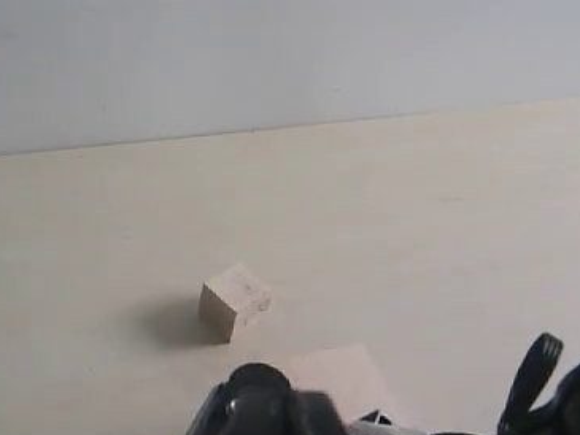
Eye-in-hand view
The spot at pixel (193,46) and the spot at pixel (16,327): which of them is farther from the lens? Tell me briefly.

The spot at pixel (193,46) lies farther out.

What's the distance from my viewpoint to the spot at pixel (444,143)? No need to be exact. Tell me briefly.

88 cm, roughly.

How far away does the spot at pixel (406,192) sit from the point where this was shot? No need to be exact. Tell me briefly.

Roughly 80 cm from the viewpoint.

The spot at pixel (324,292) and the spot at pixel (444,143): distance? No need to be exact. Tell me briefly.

~29 cm

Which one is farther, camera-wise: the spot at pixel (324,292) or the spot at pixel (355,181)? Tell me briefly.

The spot at pixel (355,181) is further.

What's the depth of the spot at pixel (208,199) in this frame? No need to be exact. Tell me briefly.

73 cm, roughly.

